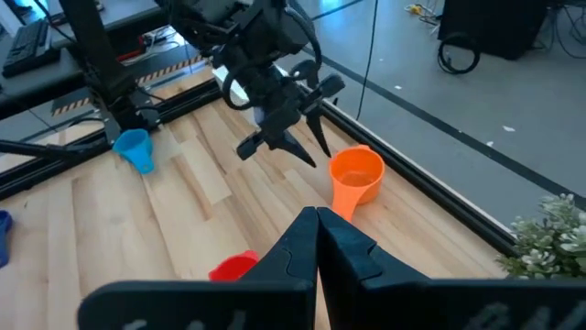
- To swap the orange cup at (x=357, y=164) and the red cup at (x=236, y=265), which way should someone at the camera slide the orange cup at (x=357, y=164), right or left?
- left
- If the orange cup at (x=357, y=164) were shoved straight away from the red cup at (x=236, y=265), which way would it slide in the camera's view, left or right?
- right
